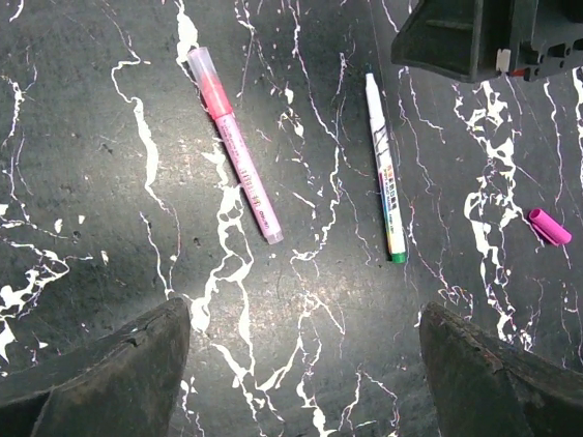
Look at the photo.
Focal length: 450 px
**Which side should the gripper move toward to decrease its distance from the white pen at (374, 100)?
A: left
B: right**
B

**Could the fingertips reach the magenta cap at (551, 230) by traveling at most 70 cm in a straight line?
A: Yes
B: No**
A

**If you start at the magenta cap at (551, 230) and move toward the white pen at (374, 100) in the picture, do you go down or up?
A: up
B: down**
A

